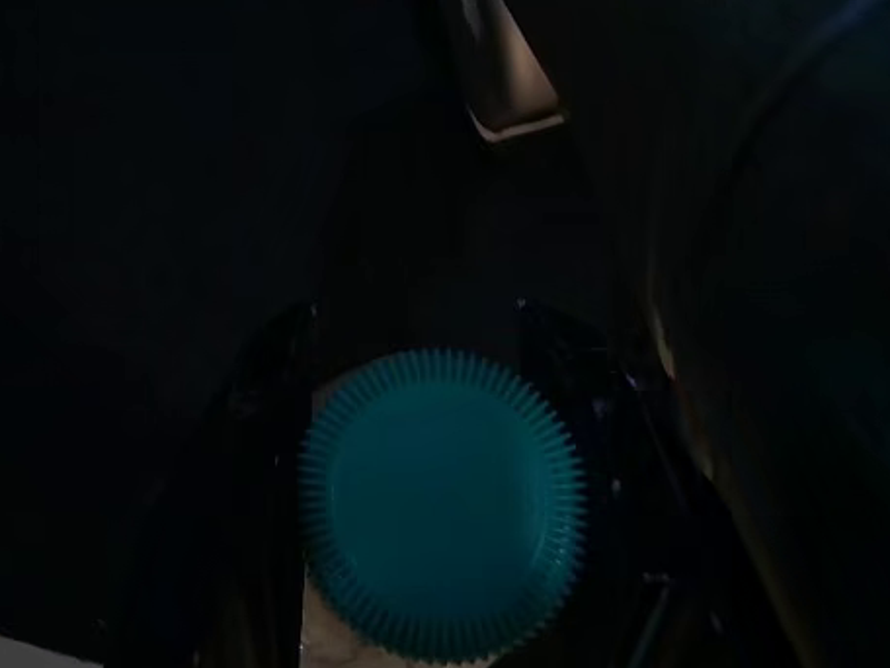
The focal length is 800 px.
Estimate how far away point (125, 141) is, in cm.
57.3
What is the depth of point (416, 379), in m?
0.083
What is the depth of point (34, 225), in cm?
58.2
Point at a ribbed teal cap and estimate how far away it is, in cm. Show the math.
Location: (444, 506)
Opposite edges: (442, 350), (442, 661)
Apparent size = 661 − 350 = 311 px
True size ≈ 2.9 cm
Depth = focal length × true size / apparent size = 800 × 2.9 / 311 = 7.5 cm
